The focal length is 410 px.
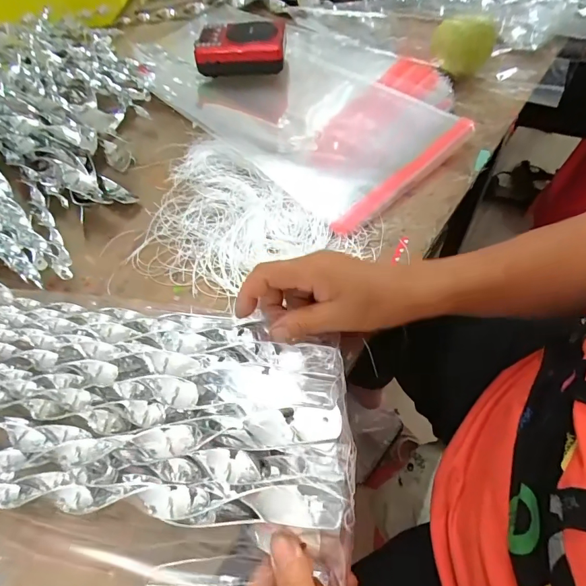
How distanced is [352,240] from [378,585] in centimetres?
32.5

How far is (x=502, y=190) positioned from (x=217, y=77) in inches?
52.88

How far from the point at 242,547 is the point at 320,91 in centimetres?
59.3

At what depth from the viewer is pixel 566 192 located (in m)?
1.071

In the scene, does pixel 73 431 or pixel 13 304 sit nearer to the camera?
pixel 73 431

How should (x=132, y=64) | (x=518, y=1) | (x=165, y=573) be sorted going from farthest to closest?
(x=518, y=1) > (x=132, y=64) > (x=165, y=573)

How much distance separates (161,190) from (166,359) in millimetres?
253

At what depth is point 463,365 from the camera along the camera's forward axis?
506 millimetres

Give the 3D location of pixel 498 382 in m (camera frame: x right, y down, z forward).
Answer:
(0.173, 0.076, 0.346)

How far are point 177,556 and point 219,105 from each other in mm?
512

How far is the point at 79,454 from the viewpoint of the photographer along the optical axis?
265 millimetres

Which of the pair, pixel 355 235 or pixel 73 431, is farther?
pixel 355 235

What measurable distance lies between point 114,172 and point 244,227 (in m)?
0.184

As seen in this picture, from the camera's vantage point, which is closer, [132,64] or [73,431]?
[73,431]

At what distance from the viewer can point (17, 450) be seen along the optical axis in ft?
0.893

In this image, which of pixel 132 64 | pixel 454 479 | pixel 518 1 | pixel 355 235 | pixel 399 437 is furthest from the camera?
pixel 399 437

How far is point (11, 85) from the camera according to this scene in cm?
52.4

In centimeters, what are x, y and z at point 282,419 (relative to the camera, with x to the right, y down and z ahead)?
(-0.7, 8.0, 26.0)

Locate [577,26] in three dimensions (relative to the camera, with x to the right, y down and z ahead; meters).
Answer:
(0.436, -0.408, 0.631)

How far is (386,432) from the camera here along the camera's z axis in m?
0.949

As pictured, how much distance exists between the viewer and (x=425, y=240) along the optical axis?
0.404 m

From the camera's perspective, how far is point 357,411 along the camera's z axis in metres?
0.897

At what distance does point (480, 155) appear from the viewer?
1.576 feet
